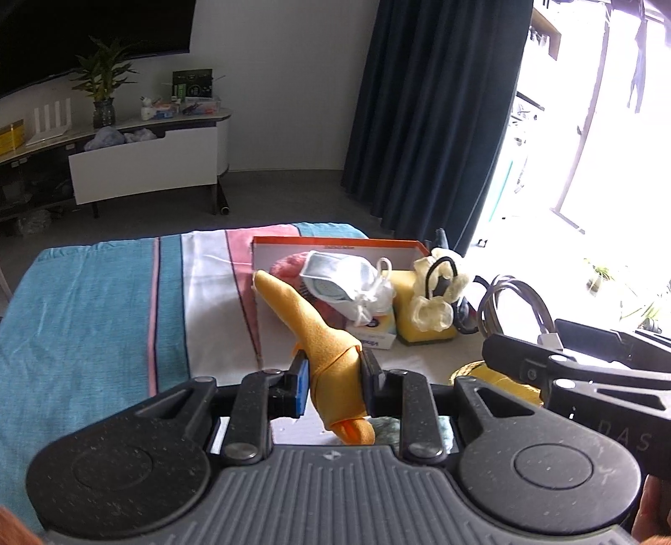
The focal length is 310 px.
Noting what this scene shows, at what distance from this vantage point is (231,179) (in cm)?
152.4

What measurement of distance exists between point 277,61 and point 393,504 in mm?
1636

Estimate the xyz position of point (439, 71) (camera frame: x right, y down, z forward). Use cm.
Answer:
(38.5, -78.7, 90.4)

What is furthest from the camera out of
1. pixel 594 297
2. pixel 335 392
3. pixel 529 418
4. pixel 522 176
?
pixel 522 176

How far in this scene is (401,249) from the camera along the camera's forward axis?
41.8 centimetres

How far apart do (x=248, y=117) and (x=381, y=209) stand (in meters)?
0.81

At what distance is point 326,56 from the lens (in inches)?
49.75

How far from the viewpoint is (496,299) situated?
0.509 ft

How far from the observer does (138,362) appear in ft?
0.83

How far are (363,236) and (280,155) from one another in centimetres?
125.5

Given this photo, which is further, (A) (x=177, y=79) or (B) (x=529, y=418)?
(A) (x=177, y=79)

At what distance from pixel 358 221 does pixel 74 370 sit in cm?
129.7

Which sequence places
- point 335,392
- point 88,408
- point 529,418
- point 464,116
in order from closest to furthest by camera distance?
point 529,418 < point 335,392 < point 88,408 < point 464,116

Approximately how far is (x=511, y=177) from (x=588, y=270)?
0.81m

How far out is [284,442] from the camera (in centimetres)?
21.7

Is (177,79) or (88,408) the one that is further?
(177,79)

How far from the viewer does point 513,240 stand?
1619mm

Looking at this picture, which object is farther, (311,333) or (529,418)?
(311,333)

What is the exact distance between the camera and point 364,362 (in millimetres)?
128

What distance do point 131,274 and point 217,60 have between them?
1.29 meters

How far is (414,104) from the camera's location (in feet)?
3.57

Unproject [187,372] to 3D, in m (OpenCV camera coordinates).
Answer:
(-0.134, 0.079, 0.256)

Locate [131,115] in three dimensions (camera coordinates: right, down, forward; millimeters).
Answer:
(-918, -772, 1035)
